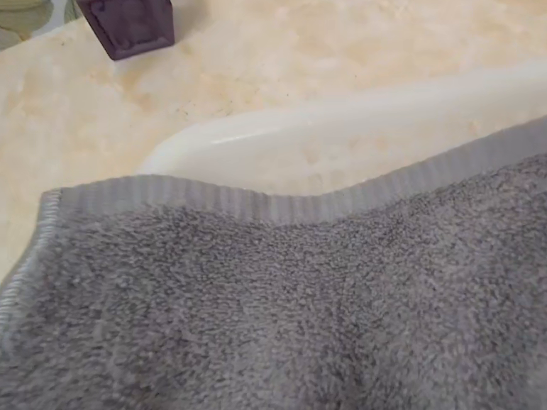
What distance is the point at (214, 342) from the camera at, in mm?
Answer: 156mm
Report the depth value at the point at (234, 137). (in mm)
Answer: 204mm
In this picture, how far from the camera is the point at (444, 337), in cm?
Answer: 12.7cm
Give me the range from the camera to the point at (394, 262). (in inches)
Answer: 6.2in
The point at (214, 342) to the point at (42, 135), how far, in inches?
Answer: 11.9in
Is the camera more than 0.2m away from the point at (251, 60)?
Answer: yes
